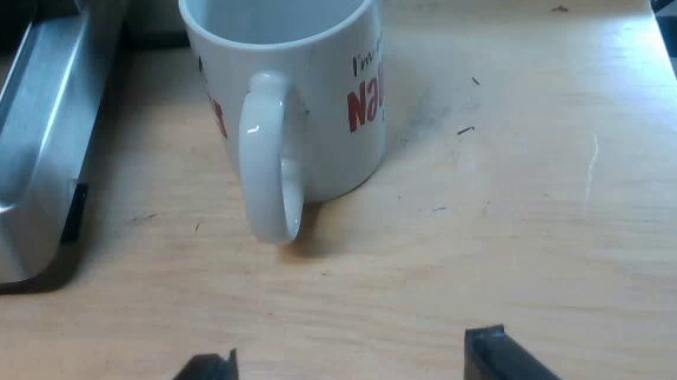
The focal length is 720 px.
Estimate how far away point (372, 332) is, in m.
0.299
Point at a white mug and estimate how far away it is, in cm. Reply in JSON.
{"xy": [280, 10], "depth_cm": 33.2}
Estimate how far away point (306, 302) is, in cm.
31.0
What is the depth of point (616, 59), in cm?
38.2
